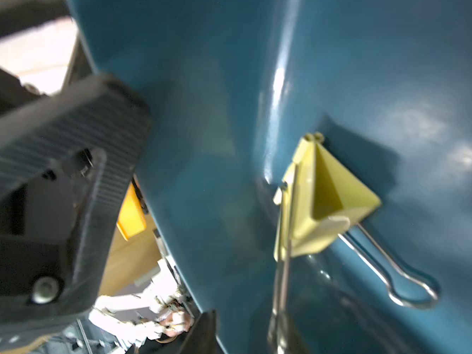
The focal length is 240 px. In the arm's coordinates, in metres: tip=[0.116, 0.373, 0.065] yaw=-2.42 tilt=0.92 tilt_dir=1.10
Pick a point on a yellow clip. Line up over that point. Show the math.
Yellow clip: at (332, 202)
Where the gripper would land: (325, 253)
Error right in the picture ≈ 0.001 m
Error up in the picture ≈ 0.044 m
Picture right, in the arm's axes = (cos(yaw), sin(yaw)) = (cos(-2.42), sin(-2.42)) = (-0.751, -0.661)
Picture up, in the arm's axes = (-sin(yaw), cos(yaw)) = (0.661, -0.751)
Move = error right * picture right + error up * picture up = 0.001 * (-0.751, -0.661) + 0.044 * (0.661, -0.751) = (0.028, -0.034) m
New position = tip + move = (0.116, 0.373) + (0.028, -0.034) = (0.144, 0.339) m
Distance to move = sqrt(0.028^2 + (-0.034)^2) = 0.044 m
Lined up already (within 0.02 m)? 0.044 >= 0.02, so no
